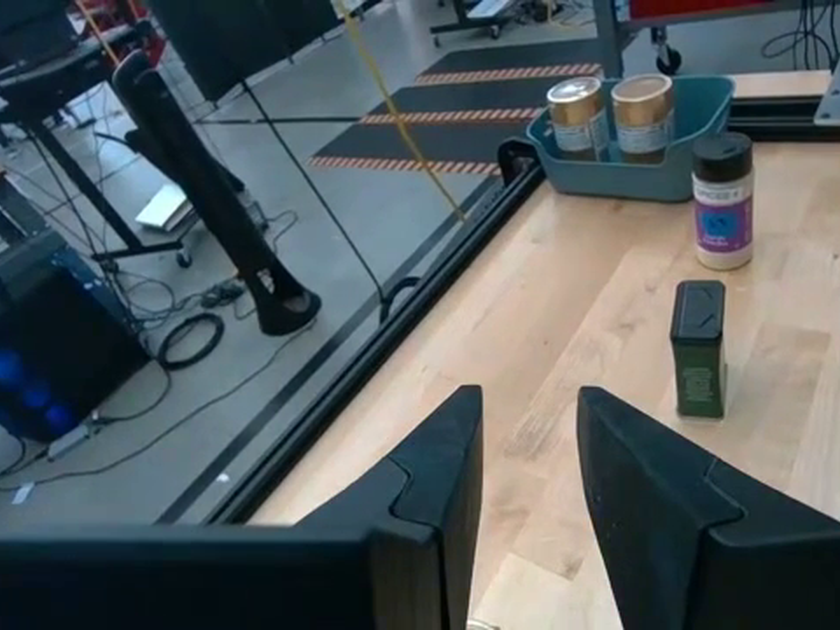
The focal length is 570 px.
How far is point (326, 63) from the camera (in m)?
4.744
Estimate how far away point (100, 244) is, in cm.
289.8
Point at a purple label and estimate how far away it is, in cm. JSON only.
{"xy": [721, 219], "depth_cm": 46.6}
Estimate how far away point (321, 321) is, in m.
2.108
